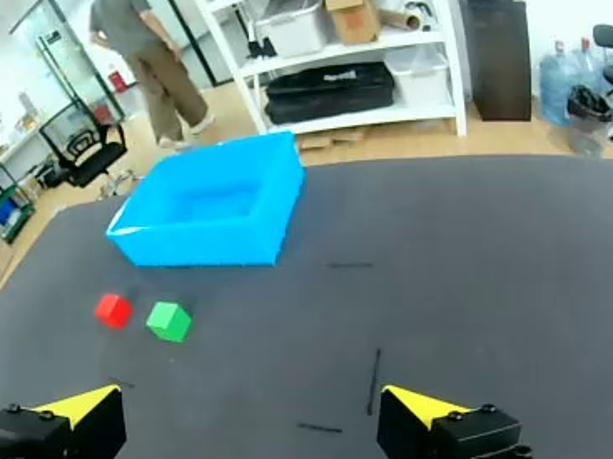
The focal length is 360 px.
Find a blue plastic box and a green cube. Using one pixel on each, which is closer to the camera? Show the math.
Blue plastic box: pixel (212, 206), depth: about 50.6 cm
Green cube: pixel (169, 319), depth: about 35.1 cm
Compare the depths: 35.1 < 50.6
Closer to the camera: green cube
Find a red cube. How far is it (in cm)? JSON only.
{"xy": [112, 311], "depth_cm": 40.2}
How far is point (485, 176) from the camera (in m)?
0.351
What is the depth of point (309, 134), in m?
1.934
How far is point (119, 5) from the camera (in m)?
1.555
